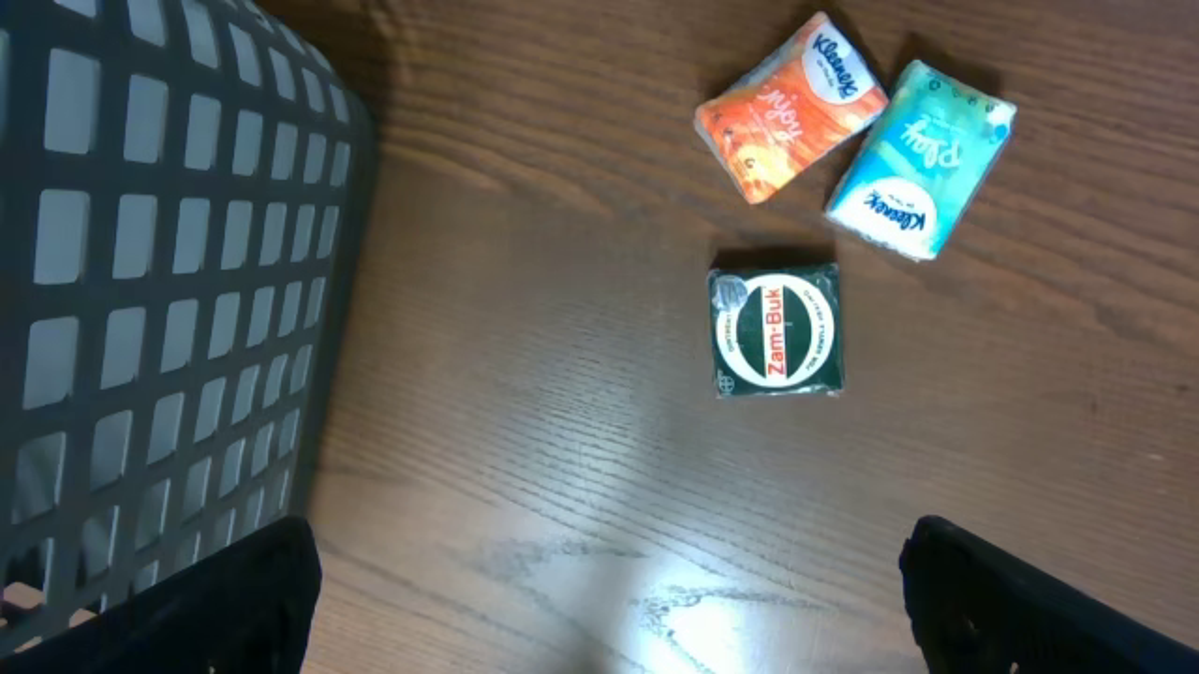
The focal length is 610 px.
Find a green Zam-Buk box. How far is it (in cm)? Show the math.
Pixel: (776, 307)
Opposite edges: (712, 334), (840, 329)
Apparent span = √((840 − 712)² + (334 − 329)²) = 128 px
True span ≈ 6.0 cm
Depth = focal length × true span ÷ apparent span = 610 × 6.0 ÷ 128 = 28.6 cm
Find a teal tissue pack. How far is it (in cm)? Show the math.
Pixel: (943, 130)
Opposite edges: (872, 133), (974, 192)
Apparent span = √((974 − 872)² + (192 − 133)²) = 118 px
True span ≈ 5.1 cm
Depth = focal length × true span ÷ apparent span = 610 × 5.1 ÷ 118 = 26.4 cm
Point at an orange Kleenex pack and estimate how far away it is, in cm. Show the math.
Pixel: (810, 96)
Opposite edges: (722, 160), (859, 57)
Apparent span = √((859 − 722)² + (160 − 57)²) = 171 px
True span ≈ 7.3 cm
Depth = focal length × true span ÷ apparent span = 610 × 7.3 ÷ 171 = 26.0 cm
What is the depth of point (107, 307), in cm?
18.1
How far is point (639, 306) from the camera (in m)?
0.330
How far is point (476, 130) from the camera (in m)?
0.331
